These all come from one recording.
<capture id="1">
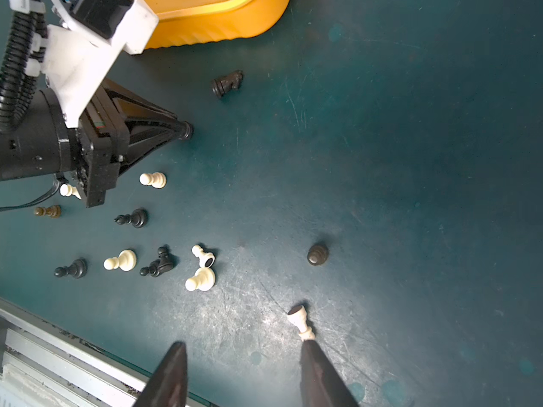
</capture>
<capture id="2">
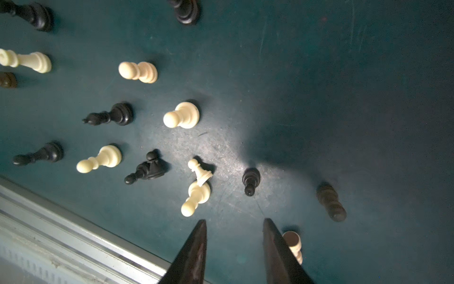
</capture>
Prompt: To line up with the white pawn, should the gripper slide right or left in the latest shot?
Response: Left

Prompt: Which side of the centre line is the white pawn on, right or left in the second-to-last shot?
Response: Left

